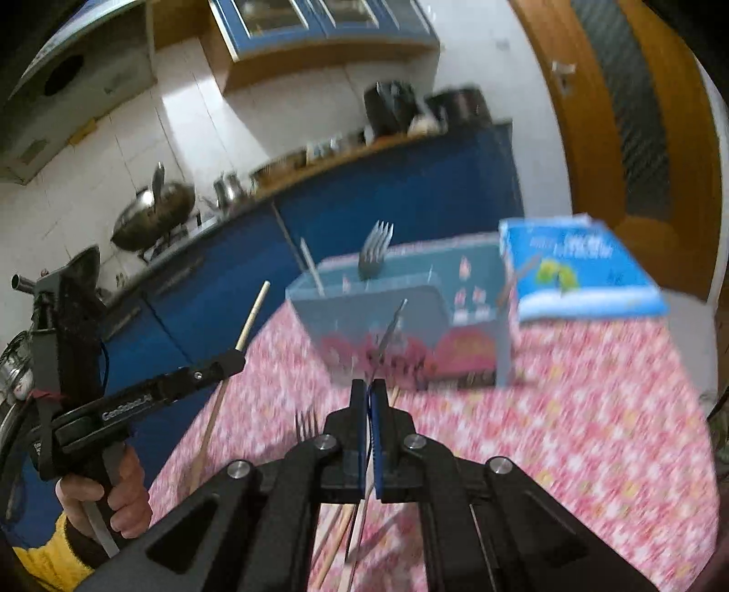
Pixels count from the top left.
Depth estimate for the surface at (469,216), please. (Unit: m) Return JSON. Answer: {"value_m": 1.027}
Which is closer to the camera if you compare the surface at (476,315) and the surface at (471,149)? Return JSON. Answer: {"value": "surface at (476,315)"}
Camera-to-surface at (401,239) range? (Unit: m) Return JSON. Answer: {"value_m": 0.864}
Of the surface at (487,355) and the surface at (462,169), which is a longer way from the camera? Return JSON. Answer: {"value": "surface at (462,169)"}
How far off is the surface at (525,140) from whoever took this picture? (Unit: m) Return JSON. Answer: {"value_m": 1.028}
